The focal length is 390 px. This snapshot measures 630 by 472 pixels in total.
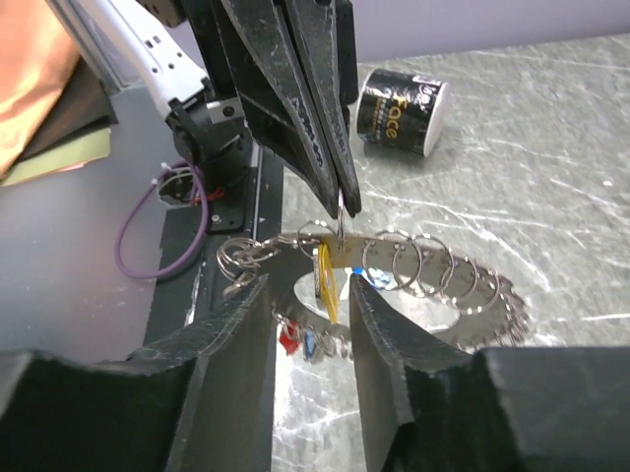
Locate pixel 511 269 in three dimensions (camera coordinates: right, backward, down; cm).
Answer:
(22.1, -45.0, 4.2)

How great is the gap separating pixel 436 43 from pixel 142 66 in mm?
531

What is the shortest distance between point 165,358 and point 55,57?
88.2 centimetres

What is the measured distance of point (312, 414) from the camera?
387 mm

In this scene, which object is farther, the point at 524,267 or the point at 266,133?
the point at 524,267

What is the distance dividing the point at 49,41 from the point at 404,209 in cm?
73.5

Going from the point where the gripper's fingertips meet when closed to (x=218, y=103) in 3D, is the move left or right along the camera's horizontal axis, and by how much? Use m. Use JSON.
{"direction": "left", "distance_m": 0.048}

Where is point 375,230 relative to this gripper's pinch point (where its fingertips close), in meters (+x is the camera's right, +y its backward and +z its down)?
(0.074, -0.351, -0.023)

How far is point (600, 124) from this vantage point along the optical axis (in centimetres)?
55.9

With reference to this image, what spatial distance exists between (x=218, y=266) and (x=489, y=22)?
63.2 cm

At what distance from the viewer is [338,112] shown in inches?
5.62

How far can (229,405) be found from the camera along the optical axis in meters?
0.084

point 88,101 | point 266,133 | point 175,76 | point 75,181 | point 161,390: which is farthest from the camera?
point 88,101

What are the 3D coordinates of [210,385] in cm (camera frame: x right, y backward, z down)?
(-2.0, -7.0, 2.8)

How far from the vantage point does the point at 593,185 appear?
502mm

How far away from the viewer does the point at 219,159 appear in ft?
1.649

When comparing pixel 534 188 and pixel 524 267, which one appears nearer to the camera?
pixel 524 267

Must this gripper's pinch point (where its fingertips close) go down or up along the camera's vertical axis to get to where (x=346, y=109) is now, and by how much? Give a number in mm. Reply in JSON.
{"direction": "up", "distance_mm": 82}

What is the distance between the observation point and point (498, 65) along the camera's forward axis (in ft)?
2.162

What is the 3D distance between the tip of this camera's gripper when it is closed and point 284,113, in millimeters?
71

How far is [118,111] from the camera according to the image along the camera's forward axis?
2.277 ft

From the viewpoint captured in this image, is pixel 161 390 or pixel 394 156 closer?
pixel 161 390

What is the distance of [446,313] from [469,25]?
54.4 cm

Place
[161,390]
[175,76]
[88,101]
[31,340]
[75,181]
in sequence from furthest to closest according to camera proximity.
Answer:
[88,101], [75,181], [31,340], [175,76], [161,390]

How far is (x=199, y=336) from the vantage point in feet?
0.283

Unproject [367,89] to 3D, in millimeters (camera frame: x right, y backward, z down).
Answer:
(60, -512, -191)

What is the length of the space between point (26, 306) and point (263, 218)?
32.3 cm
